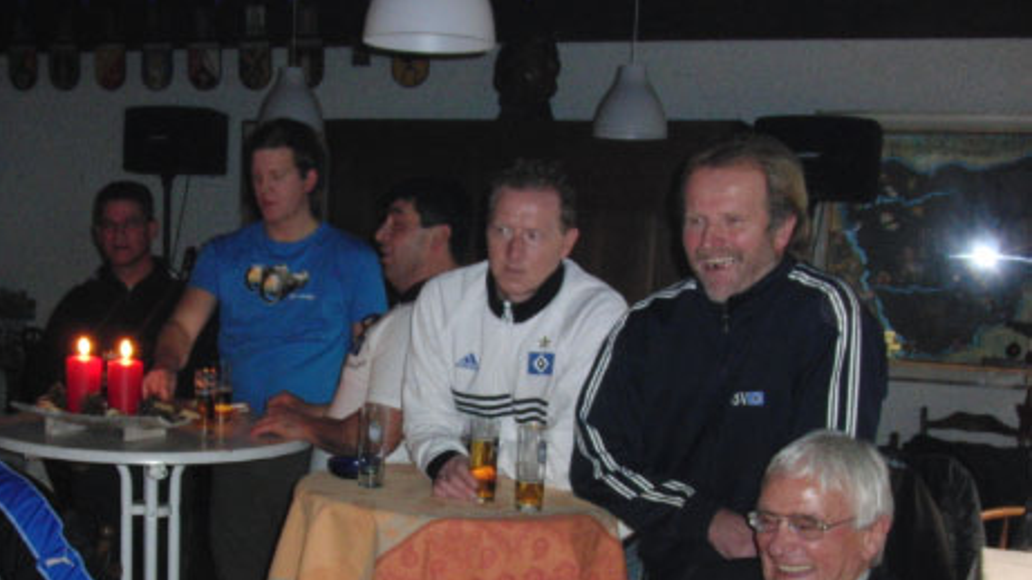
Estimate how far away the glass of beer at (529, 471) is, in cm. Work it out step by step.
Opposite edges: (533, 420), (528, 512)
True size ≈ 15.8 cm
Apparent size = √((533 - 528)² + (512 - 420)²) = 92 px
Focal length ≈ 1350 px
Distance from the camera = focal length × true size / apparent size = 1350 × 15.8 / 92 = 231.8 cm
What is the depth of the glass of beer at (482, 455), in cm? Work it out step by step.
Opposite edges: (485, 417), (482, 503)
True size ≈ 15.3 cm
Apparent size = √((485 - 482)² + (503 - 417)²) = 86 px
Distance from the camera = focal length × true size / apparent size = 1350 × 15.3 / 86 = 240.2 cm
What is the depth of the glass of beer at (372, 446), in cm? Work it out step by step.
Opposite edges: (370, 404), (370, 488)
True size ≈ 15.9 cm
Apparent size = 488 - 404 = 84 px
Distance from the camera = focal length × true size / apparent size = 1350 × 15.9 / 84 = 255.5 cm
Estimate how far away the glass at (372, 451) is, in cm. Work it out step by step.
Opposite edges: (376, 405), (367, 488)
True size ≈ 15.9 cm
Apparent size = √((376 - 367)² + (488 - 405)²) = 83 px
Distance from the camera = focal length × true size / apparent size = 1350 × 15.9 / 83 = 258.6 cm
